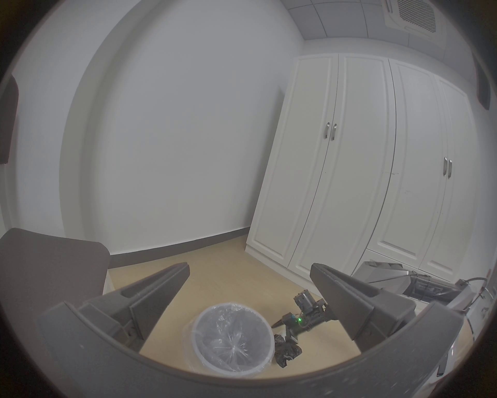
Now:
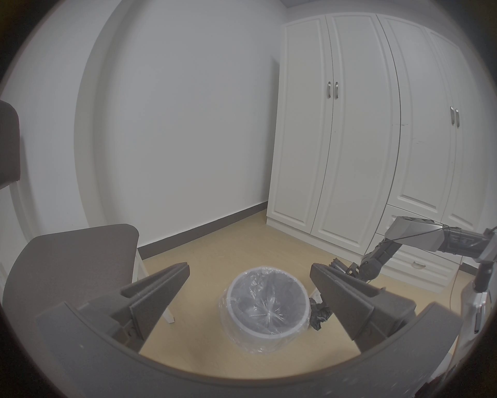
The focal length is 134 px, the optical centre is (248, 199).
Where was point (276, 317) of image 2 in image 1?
[240, 352]
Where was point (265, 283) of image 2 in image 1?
[233, 319]
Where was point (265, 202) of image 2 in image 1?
[247, 228]
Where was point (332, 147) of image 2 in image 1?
[320, 187]
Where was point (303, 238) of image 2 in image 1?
[279, 271]
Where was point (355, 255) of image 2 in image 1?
hidden
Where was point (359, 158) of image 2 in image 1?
[345, 201]
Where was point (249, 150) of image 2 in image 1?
[239, 175]
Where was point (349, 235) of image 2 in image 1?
hidden
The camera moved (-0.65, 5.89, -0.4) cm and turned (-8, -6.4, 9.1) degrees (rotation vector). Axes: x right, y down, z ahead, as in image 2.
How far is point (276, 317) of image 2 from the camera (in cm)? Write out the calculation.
Match in image 1: (240, 352)
Lens distortion: too large to triangulate
Depth by eye ≈ 34.5 cm
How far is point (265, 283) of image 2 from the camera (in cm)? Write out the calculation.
Match in image 1: (233, 319)
Lens distortion: too large to triangulate
Depth by eye ≈ 39.4 cm
